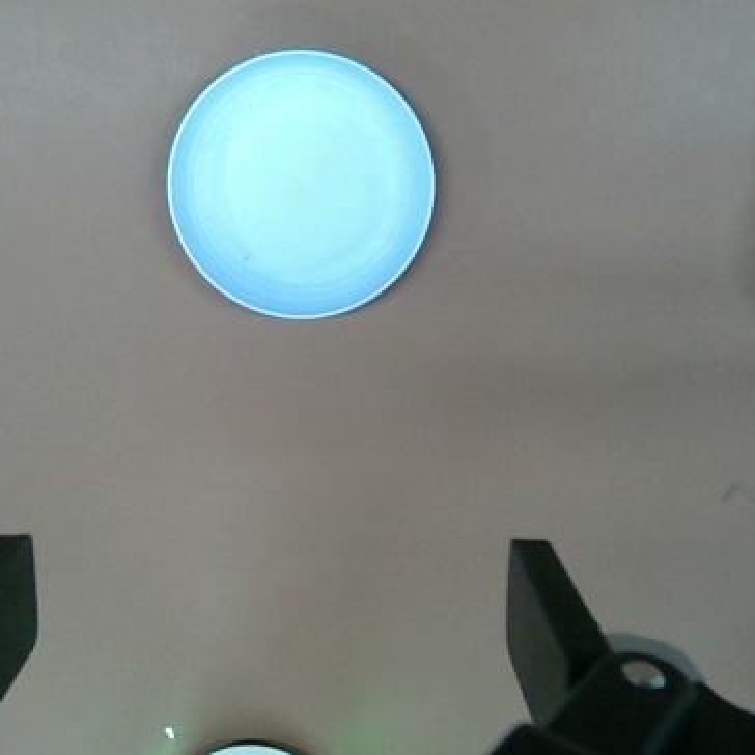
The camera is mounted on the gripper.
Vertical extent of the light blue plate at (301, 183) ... 0.018 metres
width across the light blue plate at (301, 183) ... 0.198 metres
